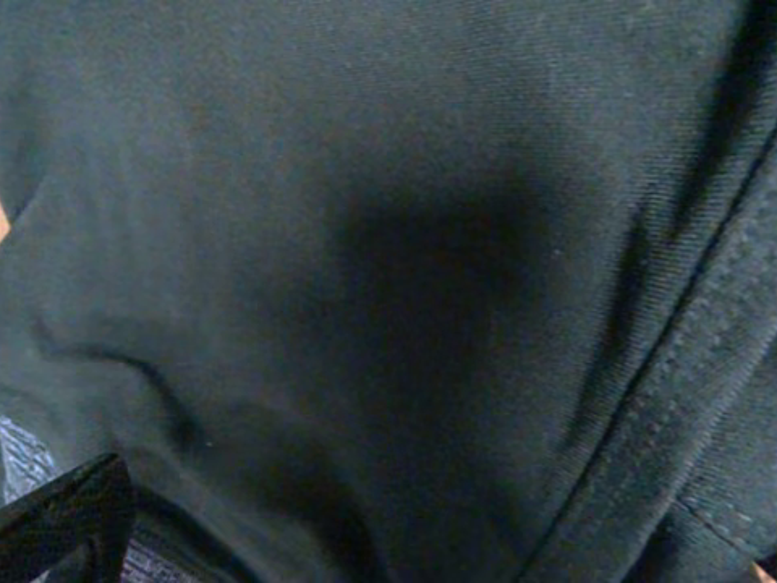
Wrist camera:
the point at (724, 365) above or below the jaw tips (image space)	above
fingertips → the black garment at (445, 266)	41 mm
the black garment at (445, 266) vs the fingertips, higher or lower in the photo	higher
